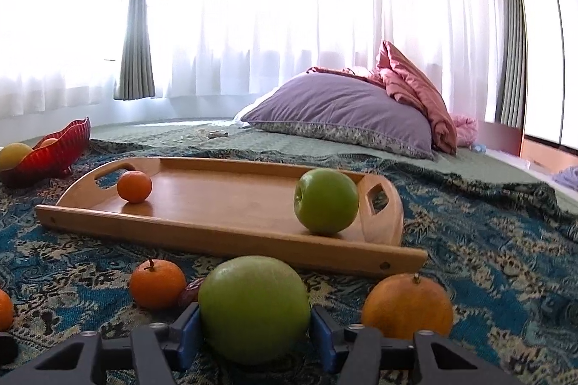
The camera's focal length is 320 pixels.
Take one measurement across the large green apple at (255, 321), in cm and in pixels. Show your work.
True size ≈ 4.5 cm
Edge pixels: (245, 256), (263, 363)
Size in pixels = √((263 − 245)² + (363 − 256)²) = 109 px
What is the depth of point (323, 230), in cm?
26.1
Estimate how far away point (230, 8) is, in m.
1.46
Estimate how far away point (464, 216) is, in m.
0.34
